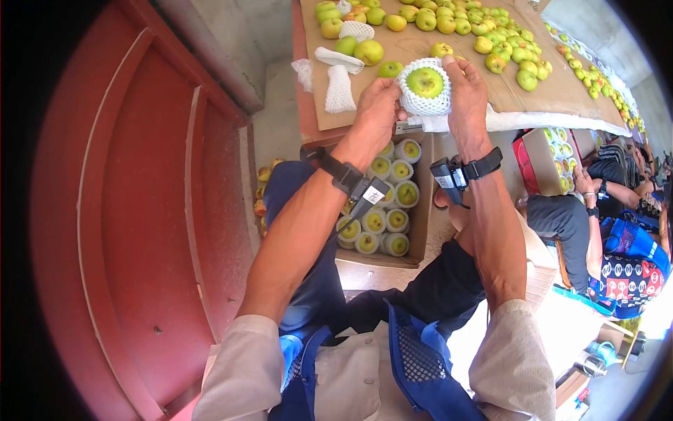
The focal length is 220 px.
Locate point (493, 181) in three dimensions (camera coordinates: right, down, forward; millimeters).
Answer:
(196, -52, 262)

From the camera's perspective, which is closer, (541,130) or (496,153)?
(496,153)

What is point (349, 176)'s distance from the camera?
27.8cm

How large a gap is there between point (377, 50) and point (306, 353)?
57.2cm

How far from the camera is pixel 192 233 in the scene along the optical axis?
39.9cm

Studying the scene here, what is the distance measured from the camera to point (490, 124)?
0.41 meters

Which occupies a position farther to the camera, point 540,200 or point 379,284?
point 379,284

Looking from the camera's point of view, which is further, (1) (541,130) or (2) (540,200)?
(1) (541,130)

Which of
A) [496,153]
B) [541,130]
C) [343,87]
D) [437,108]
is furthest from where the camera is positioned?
[541,130]

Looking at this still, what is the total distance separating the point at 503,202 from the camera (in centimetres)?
26.1

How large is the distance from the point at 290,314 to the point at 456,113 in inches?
17.68

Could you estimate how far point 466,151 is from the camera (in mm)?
274

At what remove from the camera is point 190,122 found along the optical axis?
1.391ft

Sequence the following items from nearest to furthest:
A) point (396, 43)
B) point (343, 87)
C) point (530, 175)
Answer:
point (343, 87)
point (396, 43)
point (530, 175)

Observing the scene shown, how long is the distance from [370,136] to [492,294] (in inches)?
12.09

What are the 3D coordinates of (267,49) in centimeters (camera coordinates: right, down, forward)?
(-44.9, -84.4, 76.4)

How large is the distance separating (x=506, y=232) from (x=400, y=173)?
43.7cm

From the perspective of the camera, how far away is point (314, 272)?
0.35 m

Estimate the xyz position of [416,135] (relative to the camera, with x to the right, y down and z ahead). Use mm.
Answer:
(200, -276, 673)

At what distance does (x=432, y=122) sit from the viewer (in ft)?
1.29

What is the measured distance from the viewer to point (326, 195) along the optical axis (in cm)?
27.5

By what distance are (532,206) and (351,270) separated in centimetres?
67.0

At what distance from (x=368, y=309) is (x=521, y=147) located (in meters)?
0.97
